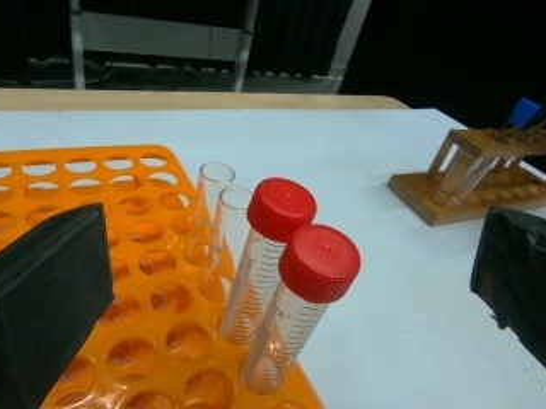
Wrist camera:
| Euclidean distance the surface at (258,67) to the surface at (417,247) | 230 centimetres. |
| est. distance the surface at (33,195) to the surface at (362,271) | 22 centimetres. |
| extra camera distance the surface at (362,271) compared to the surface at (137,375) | 15 centimetres. |
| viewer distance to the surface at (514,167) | 48 centimetres. |
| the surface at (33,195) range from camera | 20 centimetres. |
